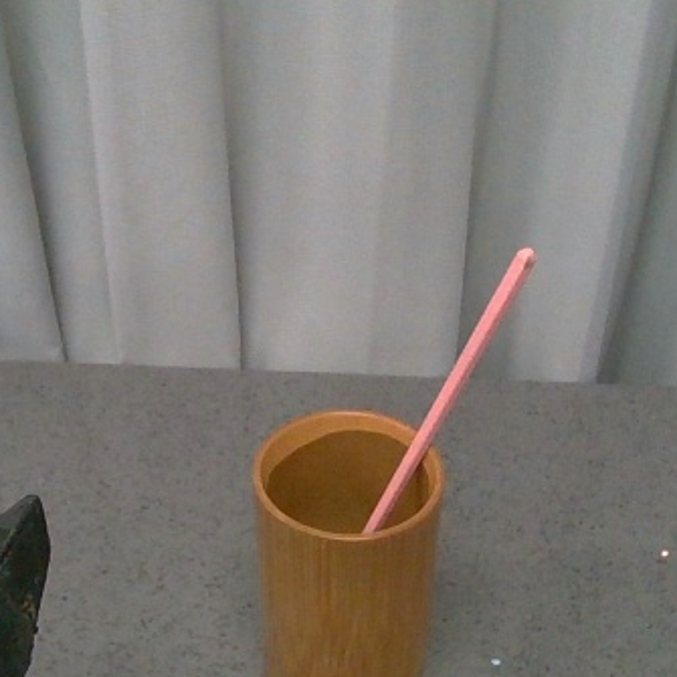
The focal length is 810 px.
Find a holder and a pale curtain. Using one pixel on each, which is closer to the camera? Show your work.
Holder: pixel (348, 593), depth ≈ 32.6 cm
Pale curtain: pixel (259, 85), depth ≈ 54.5 cm
Compare the depths: 32.6 < 54.5
Closer to the camera: holder
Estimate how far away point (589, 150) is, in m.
0.543
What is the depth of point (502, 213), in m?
0.594
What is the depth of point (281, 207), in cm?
58.4
